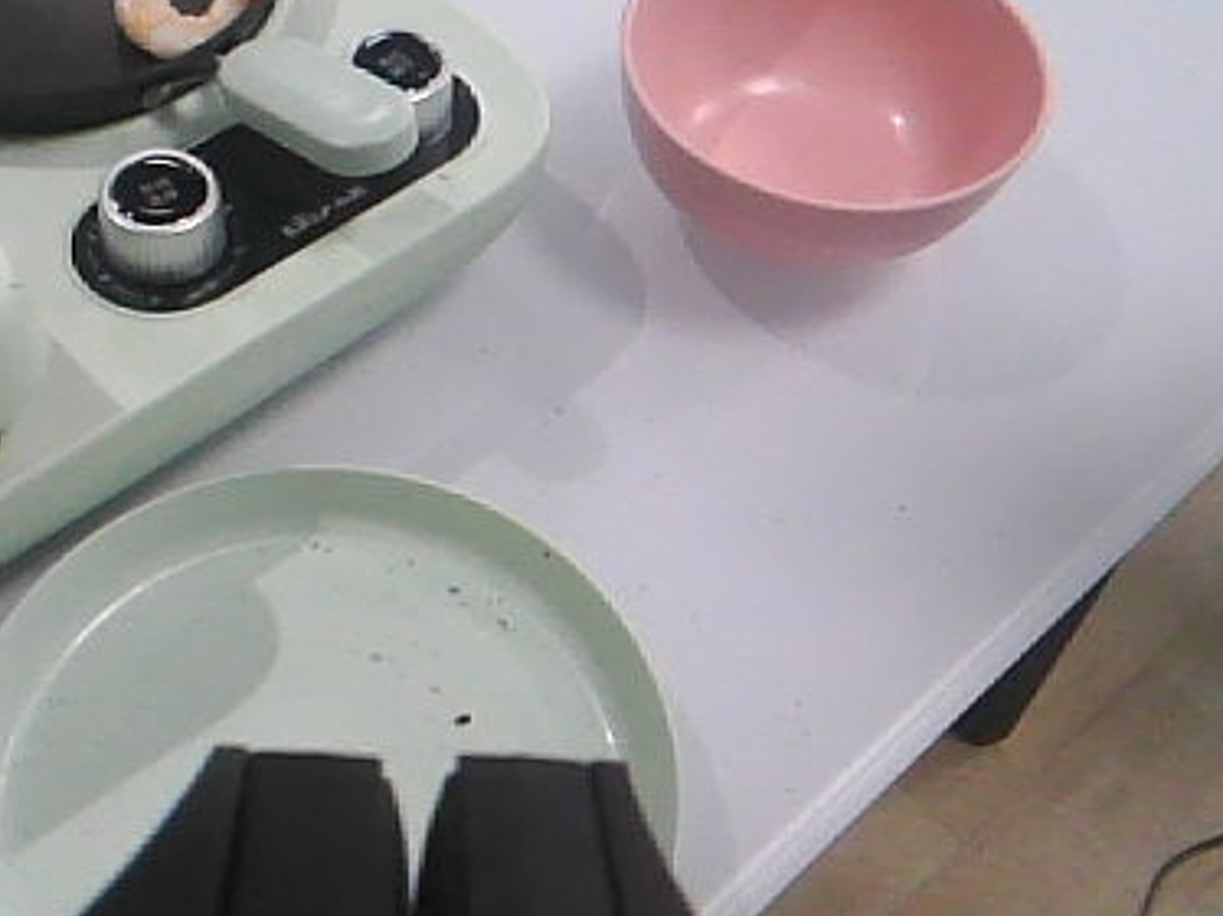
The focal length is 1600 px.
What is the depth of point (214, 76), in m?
0.485
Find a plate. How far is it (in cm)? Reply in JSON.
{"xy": [282, 610], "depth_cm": 44.8}
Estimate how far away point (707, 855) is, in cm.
42.0
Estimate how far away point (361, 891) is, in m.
0.098
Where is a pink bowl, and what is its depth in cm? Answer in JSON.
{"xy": [835, 89], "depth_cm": 56.5}
